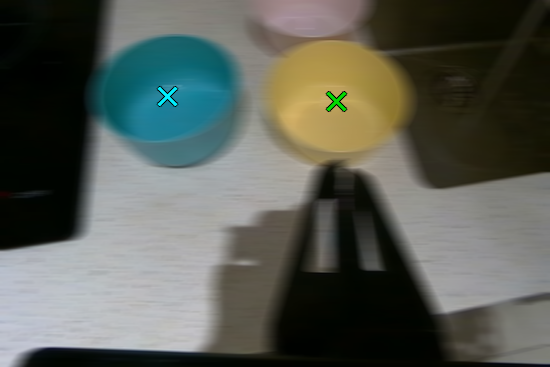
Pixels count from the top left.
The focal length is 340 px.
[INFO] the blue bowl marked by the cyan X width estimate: 12cm
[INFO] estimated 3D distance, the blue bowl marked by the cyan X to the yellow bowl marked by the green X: 17cm
